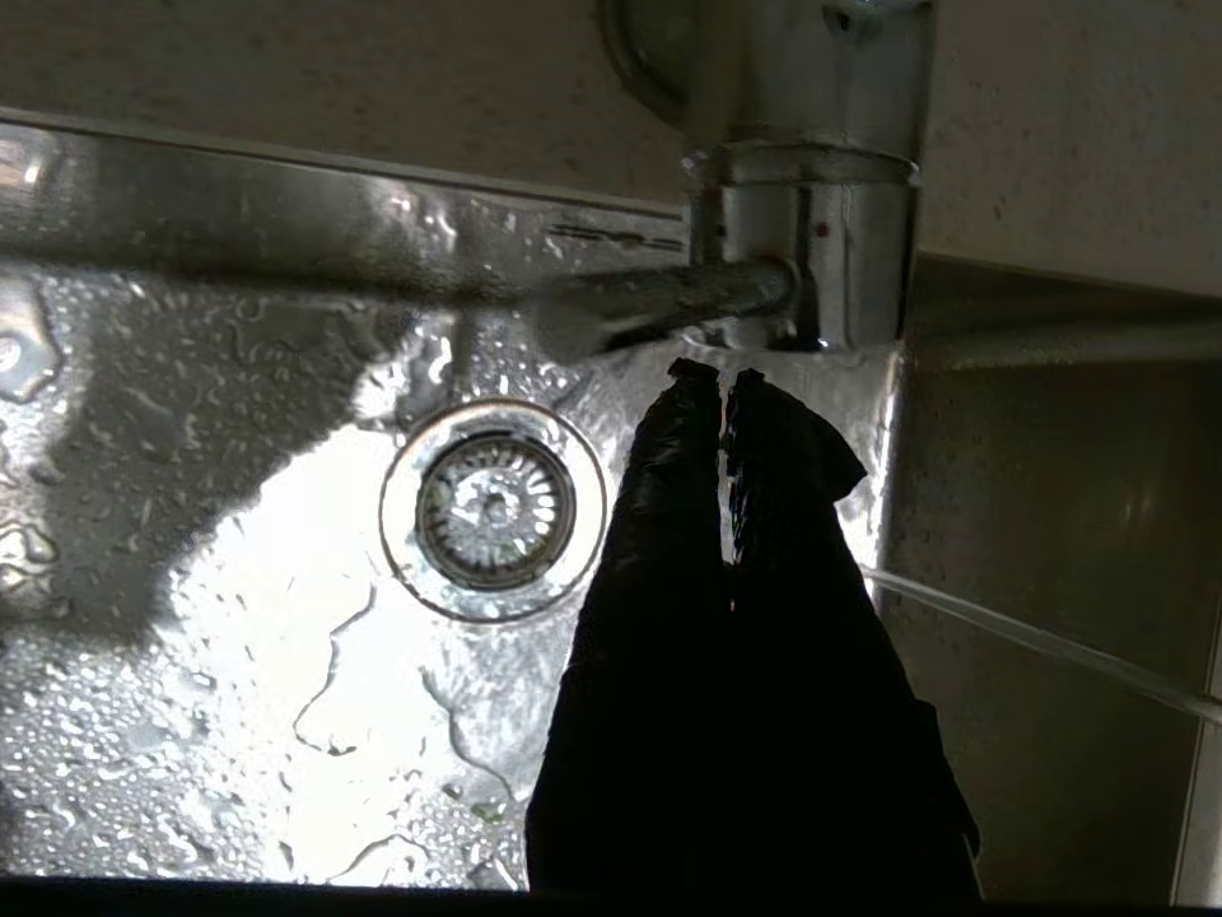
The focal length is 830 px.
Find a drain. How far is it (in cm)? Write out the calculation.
Location: (495, 482)
Endpoints: (493, 401), (493, 620)
Size in the image = 620 - 401 = 219 px
True size ≈ 11.4 cm
Depth = focal length * true size / size in the image = 830 * 11.4 / 219 = 43.2 cm
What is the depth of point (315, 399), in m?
0.39
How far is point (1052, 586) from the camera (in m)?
0.40
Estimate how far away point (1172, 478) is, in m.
0.34
